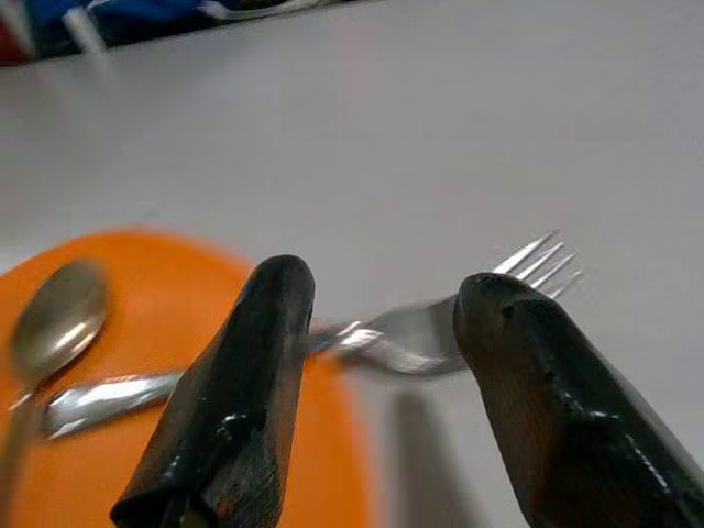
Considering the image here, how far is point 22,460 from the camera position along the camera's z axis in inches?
5.66

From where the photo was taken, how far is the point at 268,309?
7.5 centimetres

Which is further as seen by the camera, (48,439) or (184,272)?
(184,272)

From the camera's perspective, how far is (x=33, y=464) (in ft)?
0.466

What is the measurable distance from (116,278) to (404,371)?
0.444 ft

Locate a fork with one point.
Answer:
(439, 320)

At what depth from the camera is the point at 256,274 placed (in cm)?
9.0

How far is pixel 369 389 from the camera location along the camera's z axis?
146mm

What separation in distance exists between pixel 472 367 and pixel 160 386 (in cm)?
11.1

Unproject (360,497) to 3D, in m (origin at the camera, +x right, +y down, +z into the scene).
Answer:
(0.003, 0.063, 0.114)

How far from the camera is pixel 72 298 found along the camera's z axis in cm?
18.6

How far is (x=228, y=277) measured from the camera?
0.190 metres

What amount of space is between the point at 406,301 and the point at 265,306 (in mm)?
102

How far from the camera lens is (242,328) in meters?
0.072

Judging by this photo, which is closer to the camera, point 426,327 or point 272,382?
point 272,382

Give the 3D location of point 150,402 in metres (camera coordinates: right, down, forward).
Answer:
(-0.068, 0.050, 0.151)

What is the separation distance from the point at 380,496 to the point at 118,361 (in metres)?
0.110

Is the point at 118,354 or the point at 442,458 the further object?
the point at 118,354
